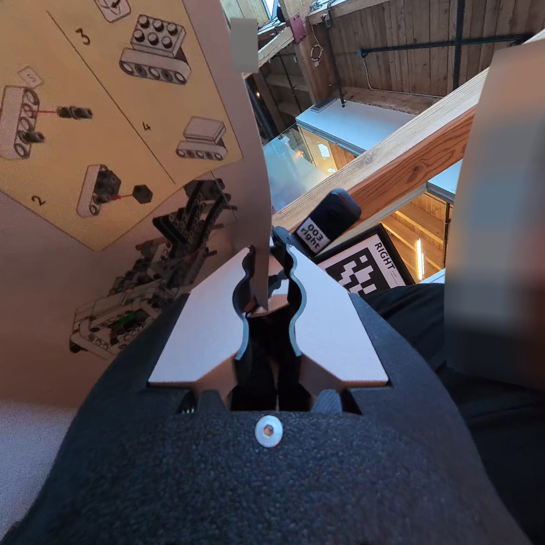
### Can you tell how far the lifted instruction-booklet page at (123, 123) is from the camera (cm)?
9cm.

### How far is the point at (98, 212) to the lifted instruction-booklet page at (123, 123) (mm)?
38mm.

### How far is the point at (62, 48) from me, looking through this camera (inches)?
3in.

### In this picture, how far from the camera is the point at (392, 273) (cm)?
71cm.

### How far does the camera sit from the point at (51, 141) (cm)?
8cm.

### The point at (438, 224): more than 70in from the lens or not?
Yes.

